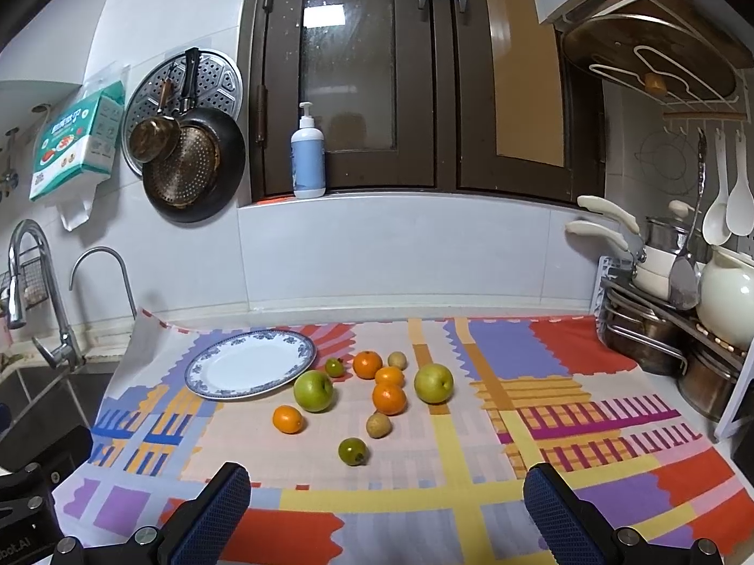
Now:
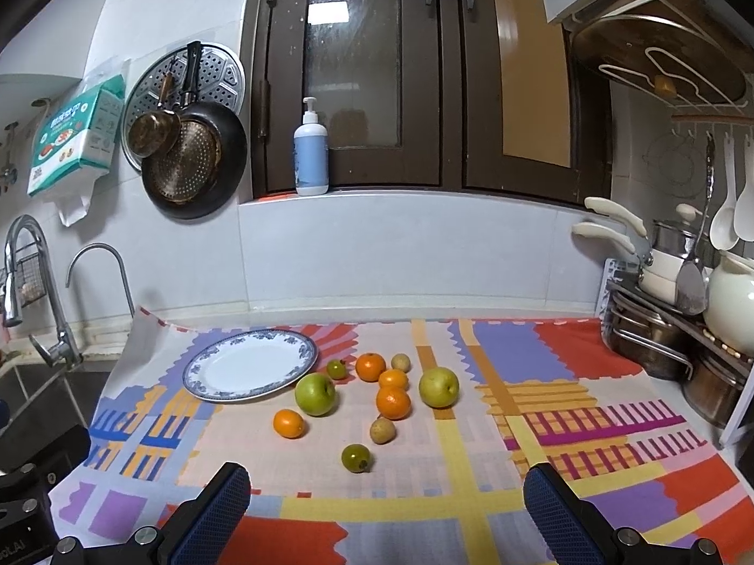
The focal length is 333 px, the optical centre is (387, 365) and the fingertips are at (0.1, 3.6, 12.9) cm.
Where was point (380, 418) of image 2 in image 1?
[376, 413]
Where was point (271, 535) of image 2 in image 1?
[271, 525]
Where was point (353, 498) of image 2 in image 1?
[350, 490]
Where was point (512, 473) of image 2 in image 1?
[505, 465]
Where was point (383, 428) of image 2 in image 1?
[379, 422]
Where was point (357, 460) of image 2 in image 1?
[354, 453]
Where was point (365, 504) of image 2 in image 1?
[362, 495]
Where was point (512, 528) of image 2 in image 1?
[504, 518]
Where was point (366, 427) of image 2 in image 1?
[363, 422]
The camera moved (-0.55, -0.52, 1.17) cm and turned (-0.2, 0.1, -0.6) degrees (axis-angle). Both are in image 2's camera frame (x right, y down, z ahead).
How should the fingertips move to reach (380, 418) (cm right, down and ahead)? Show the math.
Match in image 1: (376, 413)
Lens distortion: small
With the camera's turn undone = (376, 413) rotated by (0.2, -0.1, 0.6) degrees = (375, 412)
Disparity in y = 412 − 418 = -6 px, too small to triangulate
Depth by eye ≈ 35.3 cm
Right of the camera = (x − centre x) × depth ÷ focal length = (380 − 387) × 35.3 ÷ 333 = -0.7 cm
Down from the camera = (y − centre y) × depth ÷ focal length = (418 − 365) × 35.3 ÷ 333 = 5.6 cm
From the fingertips = (right, down, depth) − fingertips = (-0.7, 5.6, 35.3) − (0.1, 3.6, 12.9) = (-0.8, 2.0, 22.4) cm
Would the fingertips close on that exact spot? no
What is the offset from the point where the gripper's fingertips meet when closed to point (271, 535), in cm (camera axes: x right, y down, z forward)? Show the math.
Match in image 1: (271, 525)
Lens distortion: too large to triangulate
Depth by eye ≈ 24.2 cm
Right of the camera ≈ -9.7 cm
Down from the camera ≈ 14.3 cm
From the fingertips = (right, down, depth) − fingertips = (-9.7, 14.3, 24.2) − (0.1, 3.6, 12.9) = (-9.8, 10.7, 11.3) cm
Would the fingertips close on that exact spot? no
